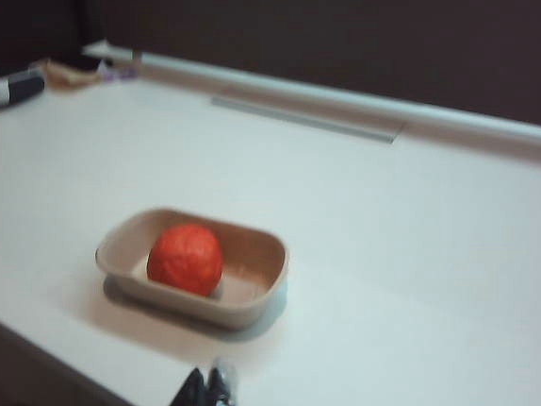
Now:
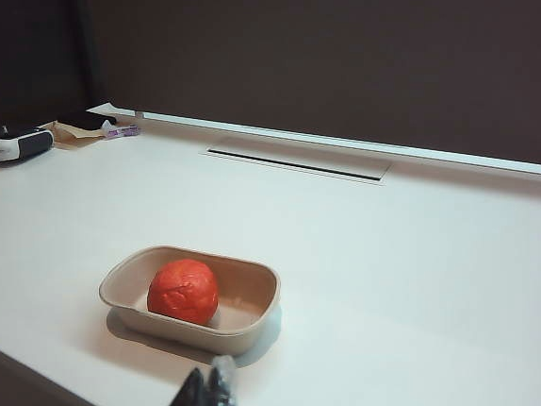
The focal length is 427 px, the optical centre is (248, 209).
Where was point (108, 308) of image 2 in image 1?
[105, 274]
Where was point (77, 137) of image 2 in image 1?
[71, 82]
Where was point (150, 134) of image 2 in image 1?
[149, 79]
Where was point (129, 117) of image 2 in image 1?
[126, 61]
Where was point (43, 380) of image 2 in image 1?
[37, 348]
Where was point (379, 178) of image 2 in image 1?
[392, 140]
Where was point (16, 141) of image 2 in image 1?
[6, 85]
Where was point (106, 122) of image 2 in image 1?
[102, 65]
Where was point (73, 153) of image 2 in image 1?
[66, 98]
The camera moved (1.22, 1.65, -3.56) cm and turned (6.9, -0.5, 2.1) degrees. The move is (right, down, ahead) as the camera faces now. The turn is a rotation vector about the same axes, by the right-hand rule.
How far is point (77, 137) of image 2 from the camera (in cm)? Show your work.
Same point in image 1: (71, 82)
Lens distortion: small
Corrected for the turn = (71, 82) rotated by (-6.9, 0.5, -2.1) degrees = (77, 143)
Disparity in y = 143 - 137 = 6 px, too small to triangulate
Depth by eye ≈ 99.7 cm
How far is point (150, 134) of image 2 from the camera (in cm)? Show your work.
Same point in image 1: (149, 79)
Lens distortion: small
Corrected for the turn = (149, 79) rotated by (-6.9, 0.5, -2.1) degrees = (152, 137)
Disparity in y = 137 - 134 = 3 px, too small to triangulate
Depth by eye ≈ 104.4 cm
